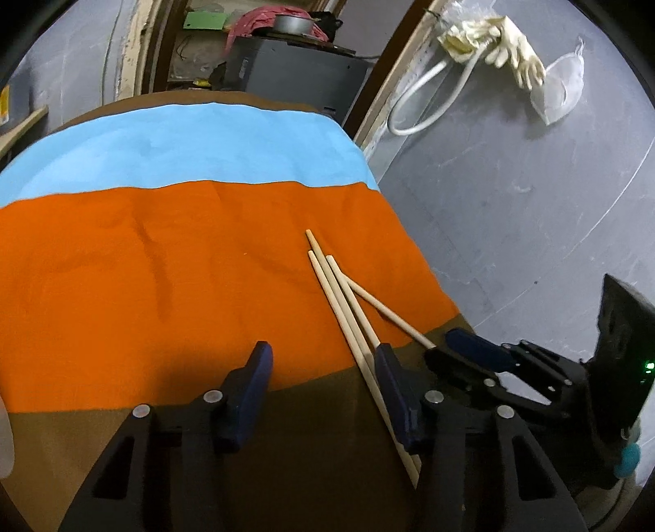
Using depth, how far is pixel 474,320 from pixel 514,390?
The distance is about 0.248 metres.
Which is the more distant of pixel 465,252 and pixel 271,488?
Pixel 465,252 lies farther out.
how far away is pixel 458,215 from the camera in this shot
Close to 0.624 metres.
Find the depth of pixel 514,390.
Roughly 0.513 metres from the viewpoint.
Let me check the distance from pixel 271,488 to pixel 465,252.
I'd say 0.709 metres.
